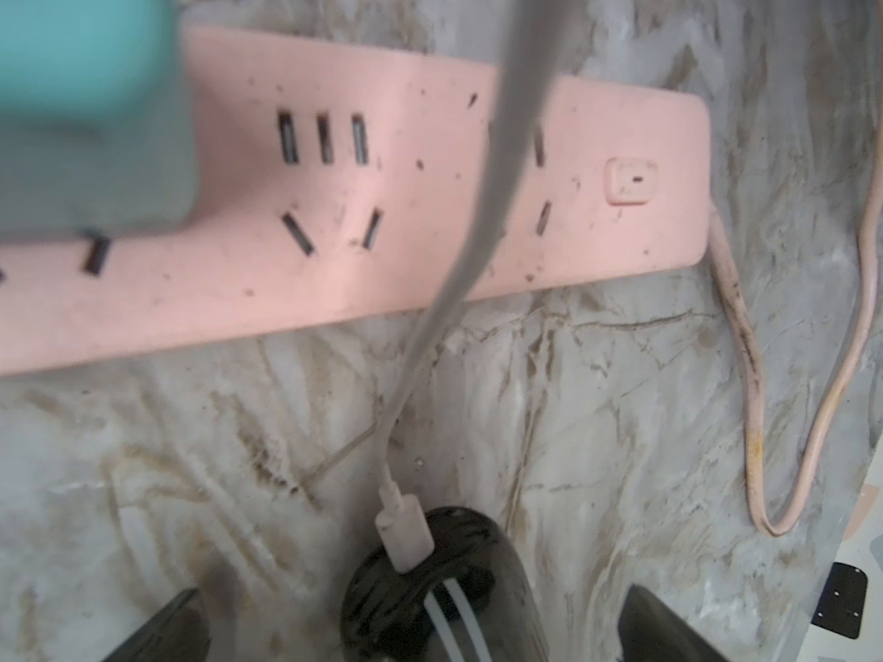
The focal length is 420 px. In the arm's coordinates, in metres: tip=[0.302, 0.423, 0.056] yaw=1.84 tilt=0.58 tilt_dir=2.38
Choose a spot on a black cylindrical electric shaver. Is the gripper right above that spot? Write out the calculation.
Black cylindrical electric shaver: pixel (447, 634)
Spot straight below the gripper: (378, 559)
Error right in the image: about 0.010 m
Error up in the image: about -0.012 m
Image right, in the arm's axes = (cos(yaw), sin(yaw)) = (cos(1.84), sin(1.84)) = (-0.266, 0.964)
Image up, in the arm's axes = (-sin(yaw), cos(yaw)) = (-0.964, -0.266)
Move = error right * image right + error up * image up = 0.010 * (-0.266, 0.964) + (-0.012) * (-0.964, -0.266) = (0.009, 0.013) m
Goal = tip + move = (0.302, 0.423) + (0.009, 0.013) = (0.311, 0.436) m
Length of the move = sqrt(0.009^2 + 0.013^2) = 0.016 m
Lined up (within 0.02 m)? 0.016 < 0.02, so yes
